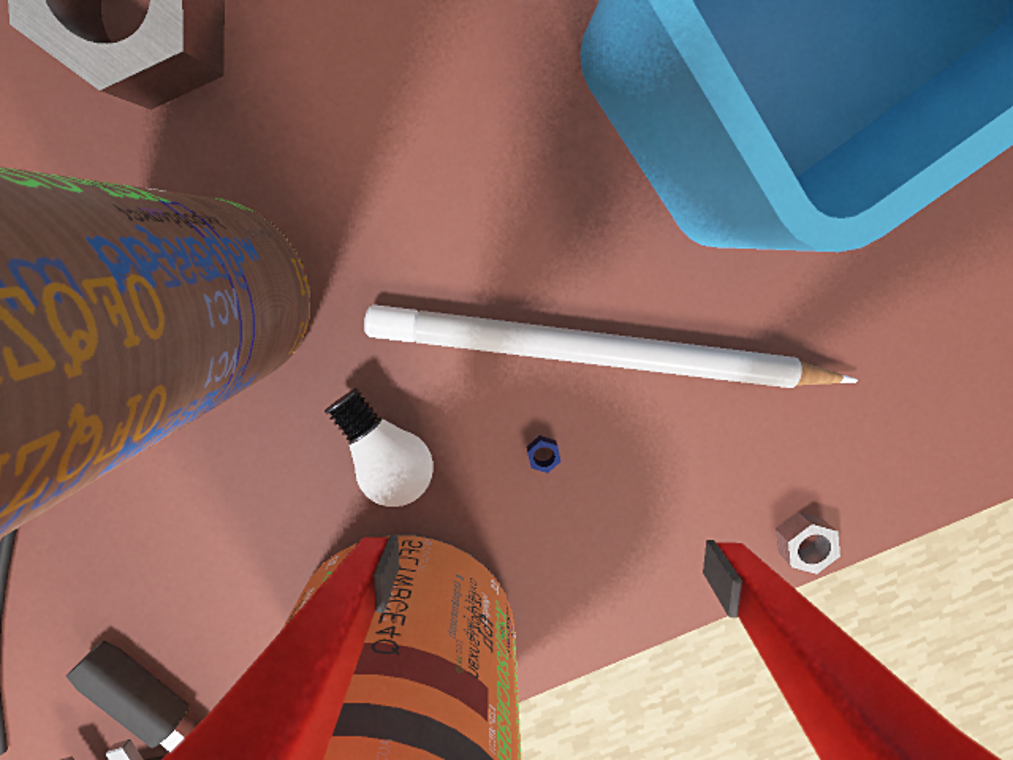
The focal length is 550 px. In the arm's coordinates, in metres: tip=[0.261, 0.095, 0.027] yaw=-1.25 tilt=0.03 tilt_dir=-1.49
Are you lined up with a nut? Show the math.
Nut: pixel (550, 461)
Where the gripper would land: (534, 463)
Offset right in the image ≈ 0.005 m
Offset up in the image ≈ -0.001 m
Image right, in the arm's axes = (cos(yaw), sin(yaw)) = (cos(-1.25), sin(-1.25)) = (0.315, -0.949)
Image up, in the arm's axes = (-sin(yaw), cos(yaw)) = (0.949, 0.315)
Move = offset right * image right + offset up * image up = 0.005 * (0.315, -0.949) + (-0.001) * (0.949, 0.315) = (0.001, -0.005) m
New position = tip + move = (0.261, 0.095) + (0.001, -0.005) = (0.262, 0.090) m
Length of the move = sqrt(0.001^2 + (-0.005)^2) = 0.005 m
Lined up (within 0.02 m)? 0.005 < 0.02, so yes
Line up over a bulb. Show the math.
Bulb: pixel (382, 453)
Where the gripper would land: (534, 463)
Offset right in the image ≈ -0.045 m
Offset up in the image ≈ 0.008 m
Image right, in the arm's axes = (cos(yaw), sin(yaw)) = (cos(-1.25), sin(-1.25)) = (0.315, -0.949)
Image up, in the arm's axes = (-sin(yaw), cos(yaw)) = (0.949, 0.315)
Move = offset right * image right + offset up * image up = -0.045 * (0.315, -0.949) + 0.008 * (0.949, 0.315) = (-0.007, 0.045) m
New position = tip + move = (0.261, 0.095) + (-0.007, 0.045) = (0.254, 0.140) m
Length of the move = sqrt((-0.007)^2 + 0.045^2) = 0.046 m
Lined up before moving (within 0.02 m)? 0.046 >= 0.02, so no
